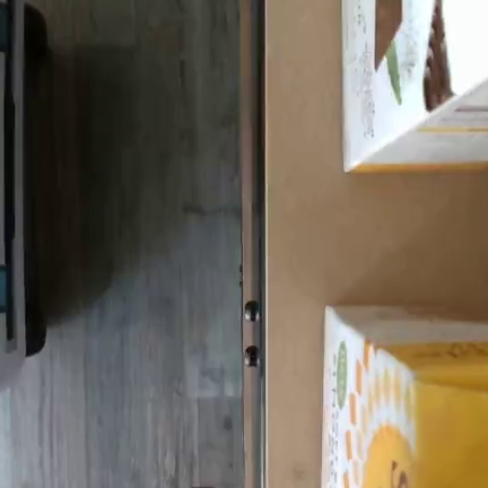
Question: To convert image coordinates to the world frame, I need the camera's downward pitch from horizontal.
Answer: ~89°.

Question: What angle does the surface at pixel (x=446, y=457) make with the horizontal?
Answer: ~17°.

